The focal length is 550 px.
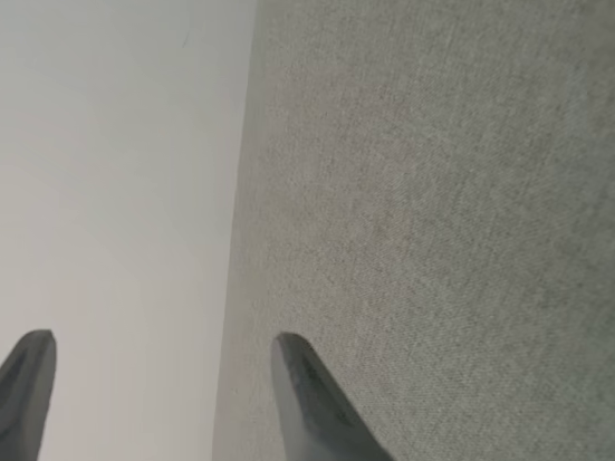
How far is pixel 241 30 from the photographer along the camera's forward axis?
543 mm

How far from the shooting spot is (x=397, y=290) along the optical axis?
20.6 centimetres

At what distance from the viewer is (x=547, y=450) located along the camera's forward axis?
15.4 centimetres

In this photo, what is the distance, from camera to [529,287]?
0.509 ft

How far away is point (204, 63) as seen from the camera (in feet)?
1.79

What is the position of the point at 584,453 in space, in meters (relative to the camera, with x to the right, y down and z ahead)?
(0.063, 0.052, 0.145)

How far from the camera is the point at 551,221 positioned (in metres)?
0.15

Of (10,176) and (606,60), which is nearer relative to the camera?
(606,60)

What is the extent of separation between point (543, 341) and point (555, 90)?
0.06 m

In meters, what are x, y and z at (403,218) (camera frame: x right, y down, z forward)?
(0.031, -0.004, 0.200)

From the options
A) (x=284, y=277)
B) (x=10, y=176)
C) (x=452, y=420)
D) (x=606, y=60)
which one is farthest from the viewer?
(x=10, y=176)

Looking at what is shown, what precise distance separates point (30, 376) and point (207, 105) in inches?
19.99

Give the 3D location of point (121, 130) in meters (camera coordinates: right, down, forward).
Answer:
(-0.188, -0.104, 0.542)

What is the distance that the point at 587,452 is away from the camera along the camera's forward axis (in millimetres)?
145

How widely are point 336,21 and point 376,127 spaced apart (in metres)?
0.06

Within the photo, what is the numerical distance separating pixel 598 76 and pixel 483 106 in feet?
0.11

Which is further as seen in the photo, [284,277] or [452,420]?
[284,277]

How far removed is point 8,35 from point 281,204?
341 millimetres

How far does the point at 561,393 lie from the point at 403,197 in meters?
0.08

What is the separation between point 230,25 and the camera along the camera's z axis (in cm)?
53.8

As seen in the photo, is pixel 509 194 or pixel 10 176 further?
pixel 10 176

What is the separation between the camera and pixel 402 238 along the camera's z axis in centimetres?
20.1

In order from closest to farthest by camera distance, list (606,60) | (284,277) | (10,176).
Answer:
(606,60) → (284,277) → (10,176)
